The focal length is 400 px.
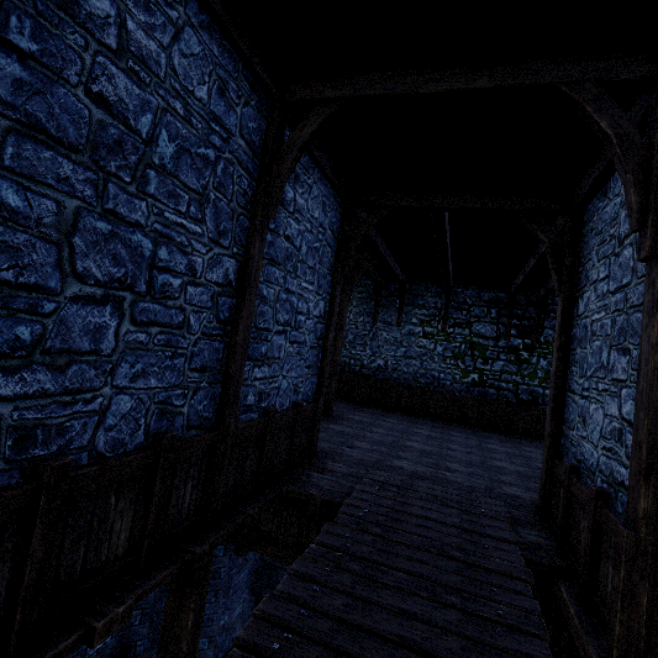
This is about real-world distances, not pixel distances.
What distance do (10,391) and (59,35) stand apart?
2.07 meters

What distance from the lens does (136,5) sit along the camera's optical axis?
8.56 feet

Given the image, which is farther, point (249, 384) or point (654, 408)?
point (249, 384)

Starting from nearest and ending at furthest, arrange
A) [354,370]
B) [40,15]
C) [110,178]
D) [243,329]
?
[40,15] < [110,178] < [243,329] < [354,370]

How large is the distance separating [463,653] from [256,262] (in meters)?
3.77

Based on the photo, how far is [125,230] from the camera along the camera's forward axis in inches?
111

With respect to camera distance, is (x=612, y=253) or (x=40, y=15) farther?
(x=612, y=253)

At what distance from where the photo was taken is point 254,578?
8.61m

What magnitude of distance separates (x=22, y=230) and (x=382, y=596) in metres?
3.59

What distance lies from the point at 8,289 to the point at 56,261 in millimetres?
317

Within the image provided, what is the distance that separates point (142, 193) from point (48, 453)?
189 cm

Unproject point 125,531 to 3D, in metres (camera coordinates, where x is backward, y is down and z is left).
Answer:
(-3.19, 1.59, 1.61)

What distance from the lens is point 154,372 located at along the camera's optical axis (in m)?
3.32

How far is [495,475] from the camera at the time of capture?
815cm

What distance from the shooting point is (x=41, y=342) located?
7.79ft

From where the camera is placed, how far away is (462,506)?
5.54 meters

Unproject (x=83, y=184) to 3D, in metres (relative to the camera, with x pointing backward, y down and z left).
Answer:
(-2.46, -0.93, 1.57)

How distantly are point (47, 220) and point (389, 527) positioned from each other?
4339 millimetres

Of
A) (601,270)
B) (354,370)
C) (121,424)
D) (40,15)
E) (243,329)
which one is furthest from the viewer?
(354,370)

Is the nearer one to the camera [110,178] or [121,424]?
[110,178]

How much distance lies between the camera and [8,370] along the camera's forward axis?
222cm

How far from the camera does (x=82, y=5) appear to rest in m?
2.27

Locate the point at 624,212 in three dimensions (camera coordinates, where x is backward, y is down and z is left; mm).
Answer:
(-4484, -1336, -3360)
